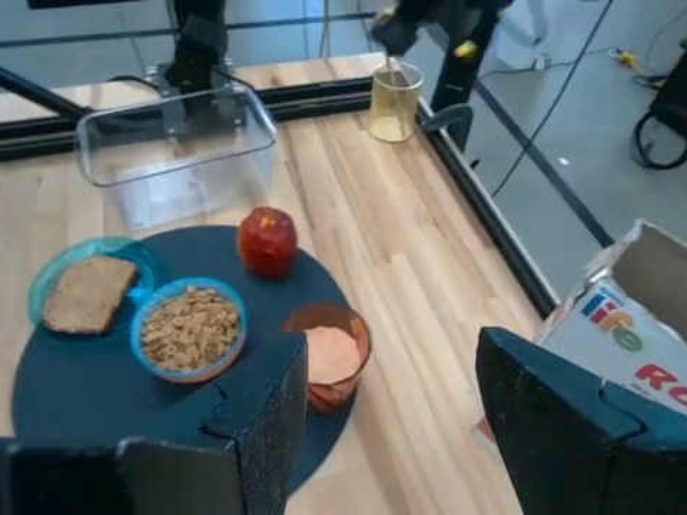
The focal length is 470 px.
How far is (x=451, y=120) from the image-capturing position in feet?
2.635

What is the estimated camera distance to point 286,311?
0.585 meters

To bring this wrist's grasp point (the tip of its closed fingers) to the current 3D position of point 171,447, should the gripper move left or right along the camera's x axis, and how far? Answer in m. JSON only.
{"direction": "left", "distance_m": 0.028}

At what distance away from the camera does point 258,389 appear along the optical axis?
0.072m

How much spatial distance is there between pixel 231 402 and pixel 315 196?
25.87 inches

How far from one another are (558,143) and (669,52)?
1388 millimetres

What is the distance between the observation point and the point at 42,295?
0.571 metres

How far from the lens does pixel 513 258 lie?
0.650 metres

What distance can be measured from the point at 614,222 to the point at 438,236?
61.06 inches

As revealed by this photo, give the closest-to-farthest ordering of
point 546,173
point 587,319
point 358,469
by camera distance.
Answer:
point 587,319 < point 358,469 < point 546,173

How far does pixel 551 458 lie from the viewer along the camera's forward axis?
0.075m

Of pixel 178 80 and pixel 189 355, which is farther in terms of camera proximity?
pixel 178 80

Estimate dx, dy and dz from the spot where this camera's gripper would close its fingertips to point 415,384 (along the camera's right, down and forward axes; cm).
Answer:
(7.1, 12.8, 42.8)

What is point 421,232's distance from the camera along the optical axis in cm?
68.2

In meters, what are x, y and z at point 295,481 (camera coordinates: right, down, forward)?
(-0.048, 0.225, 0.465)

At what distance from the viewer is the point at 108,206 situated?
0.676 meters

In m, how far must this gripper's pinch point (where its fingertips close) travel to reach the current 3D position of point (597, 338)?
0.188

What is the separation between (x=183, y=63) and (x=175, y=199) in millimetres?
220

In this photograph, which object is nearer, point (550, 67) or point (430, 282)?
point (430, 282)

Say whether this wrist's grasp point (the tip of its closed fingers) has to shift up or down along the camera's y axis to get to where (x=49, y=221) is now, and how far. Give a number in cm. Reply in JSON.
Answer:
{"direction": "up", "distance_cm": 7.0}

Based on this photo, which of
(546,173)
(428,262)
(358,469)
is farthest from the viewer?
(546,173)

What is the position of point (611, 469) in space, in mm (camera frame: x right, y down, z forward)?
(36, 29, 61)

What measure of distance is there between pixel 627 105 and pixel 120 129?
260.7cm

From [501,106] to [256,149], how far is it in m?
2.087

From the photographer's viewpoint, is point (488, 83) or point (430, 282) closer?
point (430, 282)

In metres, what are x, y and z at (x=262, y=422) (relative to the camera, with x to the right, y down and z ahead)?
(-0.012, 0.024, 0.068)

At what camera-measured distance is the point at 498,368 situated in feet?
0.311
